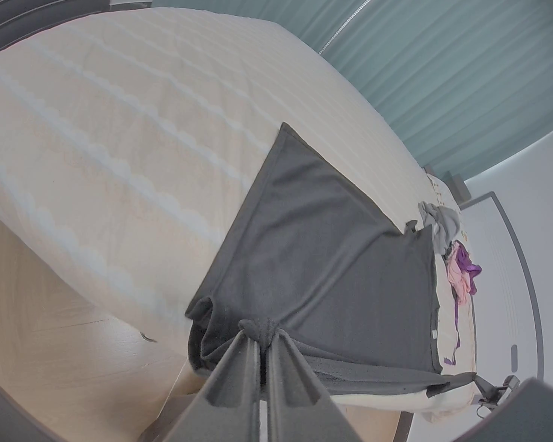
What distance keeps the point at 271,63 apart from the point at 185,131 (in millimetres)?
415

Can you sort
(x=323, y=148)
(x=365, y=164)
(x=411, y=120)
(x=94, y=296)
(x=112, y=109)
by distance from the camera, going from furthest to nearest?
(x=411, y=120) → (x=365, y=164) → (x=323, y=148) → (x=112, y=109) → (x=94, y=296)

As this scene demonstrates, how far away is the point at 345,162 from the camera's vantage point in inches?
15.94

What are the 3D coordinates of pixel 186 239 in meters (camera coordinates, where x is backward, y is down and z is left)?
(-0.155, 0.016, 0.077)

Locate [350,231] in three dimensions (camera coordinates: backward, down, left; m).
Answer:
(-0.282, 0.014, -0.111)

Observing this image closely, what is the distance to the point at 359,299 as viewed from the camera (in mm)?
245

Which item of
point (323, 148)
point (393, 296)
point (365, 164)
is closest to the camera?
point (393, 296)

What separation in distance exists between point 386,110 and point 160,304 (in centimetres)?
184.1

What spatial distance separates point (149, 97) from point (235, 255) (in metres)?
0.217

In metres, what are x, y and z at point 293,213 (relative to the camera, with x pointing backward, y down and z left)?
(-0.234, -0.009, -0.021)

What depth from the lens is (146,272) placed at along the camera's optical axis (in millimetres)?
126

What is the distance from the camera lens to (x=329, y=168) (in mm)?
324

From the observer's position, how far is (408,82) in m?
1.125

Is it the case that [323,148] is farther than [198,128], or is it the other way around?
[323,148]

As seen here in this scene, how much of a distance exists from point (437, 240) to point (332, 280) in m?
0.599

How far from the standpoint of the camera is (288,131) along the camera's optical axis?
0.303m

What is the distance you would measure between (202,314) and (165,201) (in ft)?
0.334

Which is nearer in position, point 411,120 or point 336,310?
point 336,310

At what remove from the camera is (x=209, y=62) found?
0.946 feet

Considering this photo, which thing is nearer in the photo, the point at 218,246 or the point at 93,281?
the point at 93,281

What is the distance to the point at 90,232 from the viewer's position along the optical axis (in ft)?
0.359

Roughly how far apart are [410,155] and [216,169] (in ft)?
4.712

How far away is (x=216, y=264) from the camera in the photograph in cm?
16.0
